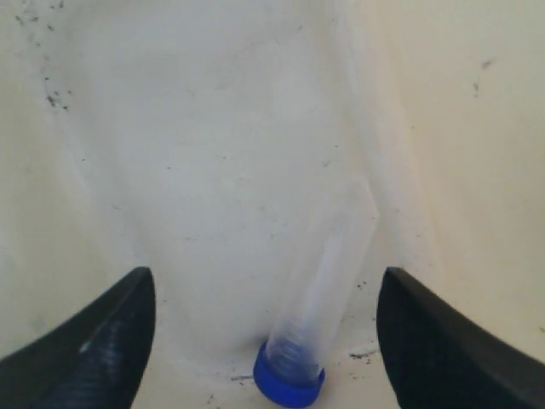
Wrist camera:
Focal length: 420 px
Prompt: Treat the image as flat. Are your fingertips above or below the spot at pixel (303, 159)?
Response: below

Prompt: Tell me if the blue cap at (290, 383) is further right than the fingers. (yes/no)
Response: yes

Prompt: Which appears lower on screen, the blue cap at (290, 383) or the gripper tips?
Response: the blue cap at (290, 383)

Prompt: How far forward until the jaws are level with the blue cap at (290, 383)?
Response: about 2.0 in

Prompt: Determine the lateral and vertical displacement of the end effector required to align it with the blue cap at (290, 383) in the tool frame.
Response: right: 0.4 in, down: 3.2 in

